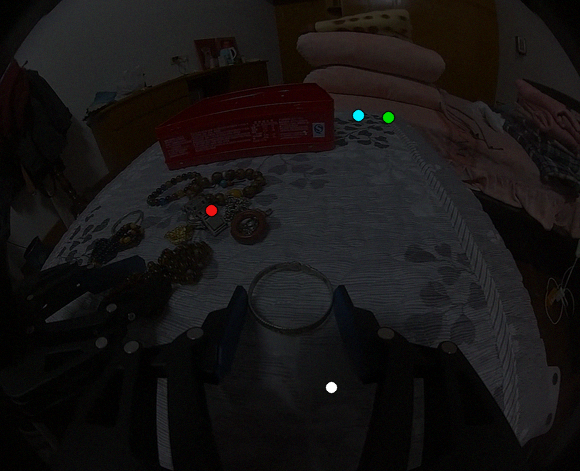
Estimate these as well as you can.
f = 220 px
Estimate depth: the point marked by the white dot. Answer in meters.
0.089m
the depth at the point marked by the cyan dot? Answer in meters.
0.391m
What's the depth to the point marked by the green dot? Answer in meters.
0.383m
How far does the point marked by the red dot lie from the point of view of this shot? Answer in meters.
0.178m
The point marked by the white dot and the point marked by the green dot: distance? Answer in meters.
0.472m
